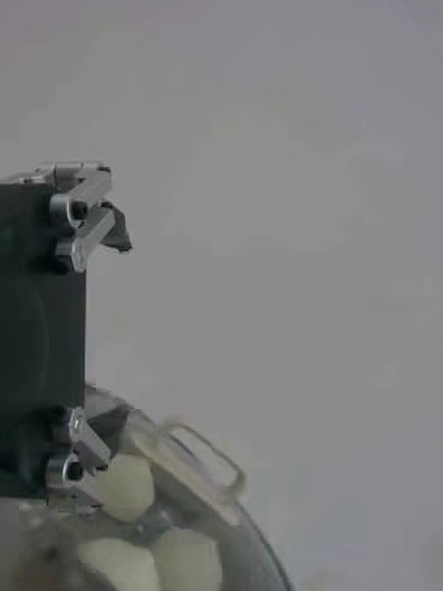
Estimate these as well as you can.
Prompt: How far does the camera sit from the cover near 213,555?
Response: 37.8cm.

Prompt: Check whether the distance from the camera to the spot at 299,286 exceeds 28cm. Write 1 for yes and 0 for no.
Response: 1

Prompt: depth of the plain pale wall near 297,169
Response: 66.4cm.

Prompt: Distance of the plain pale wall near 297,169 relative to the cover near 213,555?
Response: 56.1cm.

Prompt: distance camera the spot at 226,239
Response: 66.7cm.

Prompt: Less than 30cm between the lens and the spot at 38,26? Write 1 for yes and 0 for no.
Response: 0

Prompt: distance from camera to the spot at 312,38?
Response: 66.1cm.

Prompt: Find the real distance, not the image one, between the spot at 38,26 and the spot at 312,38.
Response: 44.3cm.

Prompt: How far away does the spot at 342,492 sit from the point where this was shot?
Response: 63.8cm.

